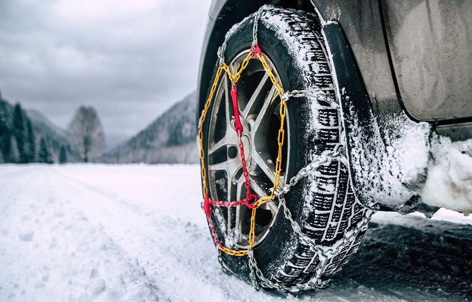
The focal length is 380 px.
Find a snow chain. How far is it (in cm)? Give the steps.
Location: (276, 189)
Edges: (255, 14), (295, 290)
Size in the image = √((295 − 255)² + (290 − 14)²) = 279 px
Actual size ≈ 62.9 cm
Distance = focal length × actual size / size in the image = 380 × 62.9 / 279 = 85.7 cm
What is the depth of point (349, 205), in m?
0.772
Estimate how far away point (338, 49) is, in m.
0.727
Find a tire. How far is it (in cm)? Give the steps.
Location: (305, 142)
Edges: (290, 9), (309, 287)
Size in the image = √((309 − 290)² + (287 − 9)²) = 279 px
Actual size ≈ 58.5 cm
Distance = focal length × actual size / size in the image = 380 × 58.5 / 279 = 79.7 cm
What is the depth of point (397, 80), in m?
0.664
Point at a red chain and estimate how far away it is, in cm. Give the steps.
Location: (247, 183)
Edges: (219, 247), (234, 85)
Size in the image = √((234 − 219)² + (247 − 85)²) = 163 px
Actual size ≈ 43.2 cm
Distance = focal length × actual size / size in the image = 380 × 43.2 / 163 = 100.7 cm
